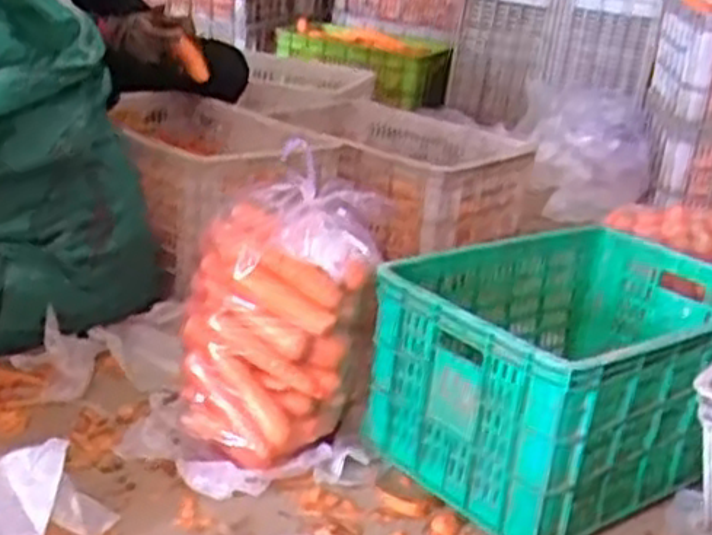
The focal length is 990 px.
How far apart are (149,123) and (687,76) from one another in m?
1.232

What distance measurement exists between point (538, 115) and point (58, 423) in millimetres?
1931

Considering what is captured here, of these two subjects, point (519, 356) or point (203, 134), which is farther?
point (203, 134)

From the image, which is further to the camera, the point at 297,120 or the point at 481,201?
the point at 297,120

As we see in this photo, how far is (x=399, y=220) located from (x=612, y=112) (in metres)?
1.193

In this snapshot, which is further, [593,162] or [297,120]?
[593,162]

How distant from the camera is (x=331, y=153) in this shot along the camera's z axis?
183.0 centimetres

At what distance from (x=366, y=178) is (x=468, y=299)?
0.562m

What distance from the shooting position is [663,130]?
2.423 m

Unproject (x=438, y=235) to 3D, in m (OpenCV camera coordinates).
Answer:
(0.156, -0.060, 1.860)

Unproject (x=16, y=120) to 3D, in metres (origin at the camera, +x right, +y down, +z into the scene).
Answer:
(-0.453, -0.196, 1.356)

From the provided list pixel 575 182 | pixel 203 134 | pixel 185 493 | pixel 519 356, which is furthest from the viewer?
pixel 575 182

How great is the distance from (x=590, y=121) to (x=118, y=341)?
5.486 ft

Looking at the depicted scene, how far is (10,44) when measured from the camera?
5.115ft

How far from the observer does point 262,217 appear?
1.347m

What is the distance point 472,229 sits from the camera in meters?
1.919

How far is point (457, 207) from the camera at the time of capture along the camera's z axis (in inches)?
72.56

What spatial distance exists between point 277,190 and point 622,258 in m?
0.567

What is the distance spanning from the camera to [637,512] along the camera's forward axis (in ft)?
4.030

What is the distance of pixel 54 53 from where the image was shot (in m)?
1.522

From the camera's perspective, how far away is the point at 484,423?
1169 millimetres

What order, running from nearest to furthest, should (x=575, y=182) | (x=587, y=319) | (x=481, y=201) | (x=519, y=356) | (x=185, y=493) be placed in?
(x=519, y=356) → (x=185, y=493) → (x=587, y=319) → (x=481, y=201) → (x=575, y=182)

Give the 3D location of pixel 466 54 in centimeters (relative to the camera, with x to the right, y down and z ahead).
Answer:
(31.9, -61.2, 286.2)
